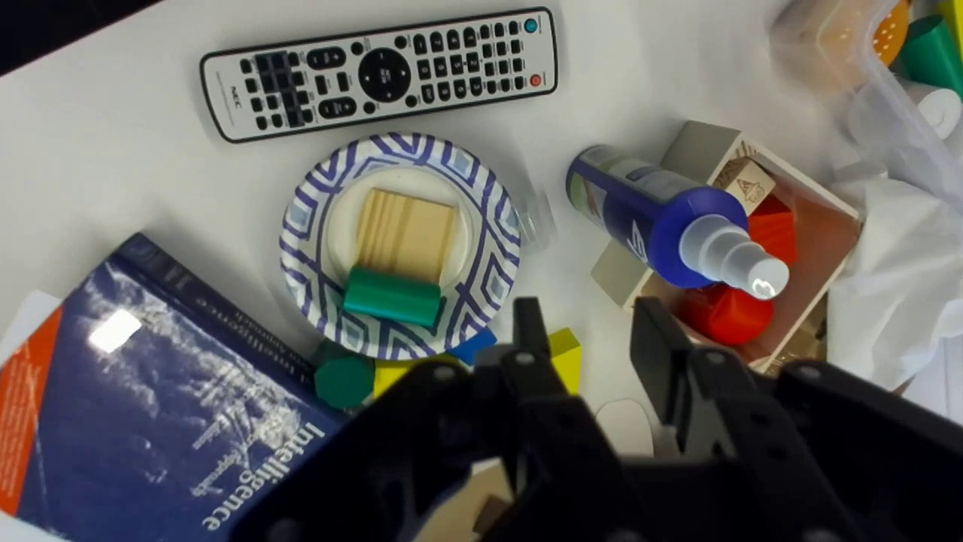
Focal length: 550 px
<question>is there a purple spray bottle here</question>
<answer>Yes.</answer>
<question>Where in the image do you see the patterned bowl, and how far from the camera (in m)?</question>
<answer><490, 290>, 0.375 metres</answer>
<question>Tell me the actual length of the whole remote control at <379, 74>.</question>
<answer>Roughly 0.206 metres.</answer>
